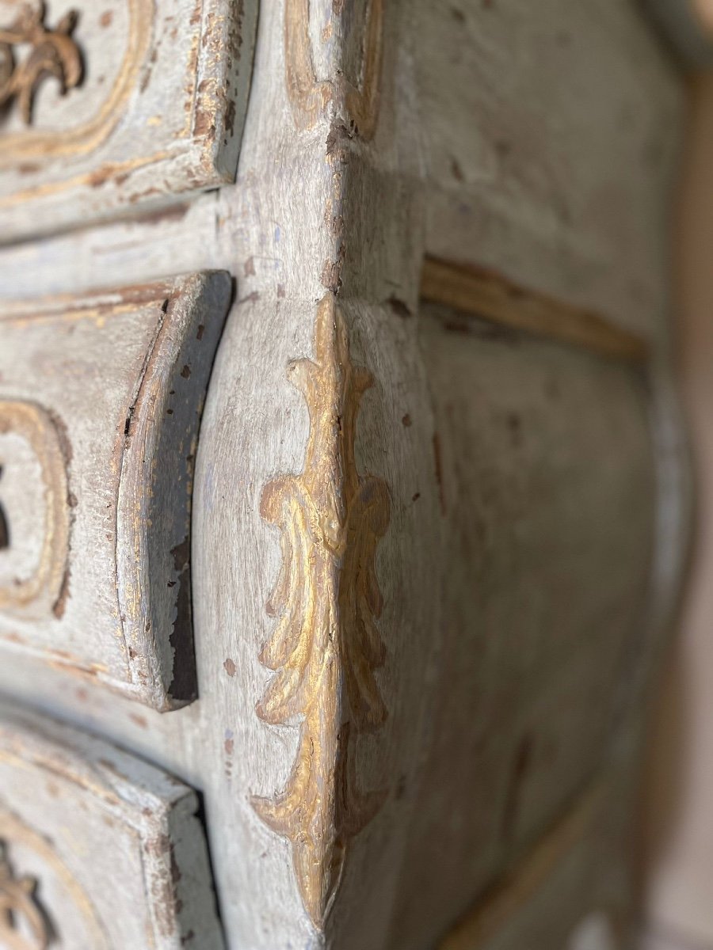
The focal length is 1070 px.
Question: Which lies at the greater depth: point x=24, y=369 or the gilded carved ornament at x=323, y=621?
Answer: Point x=24, y=369, I'd say.

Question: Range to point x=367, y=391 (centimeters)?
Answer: 40.1 cm, roughly.

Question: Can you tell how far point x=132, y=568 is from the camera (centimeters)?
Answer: Maybe 40.5 cm.

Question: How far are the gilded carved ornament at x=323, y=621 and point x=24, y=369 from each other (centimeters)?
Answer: Roughly 18.1 cm in a straight line.

